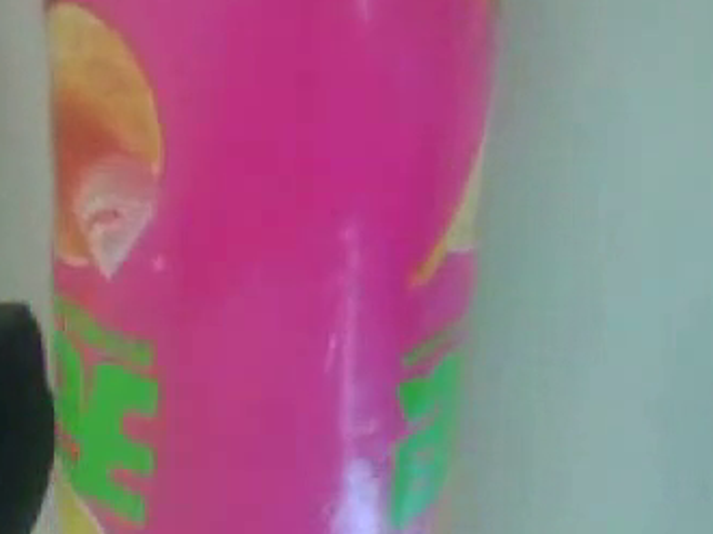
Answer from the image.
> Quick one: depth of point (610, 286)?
21.3cm.
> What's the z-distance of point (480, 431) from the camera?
23.1cm.
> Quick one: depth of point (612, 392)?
22.1cm.
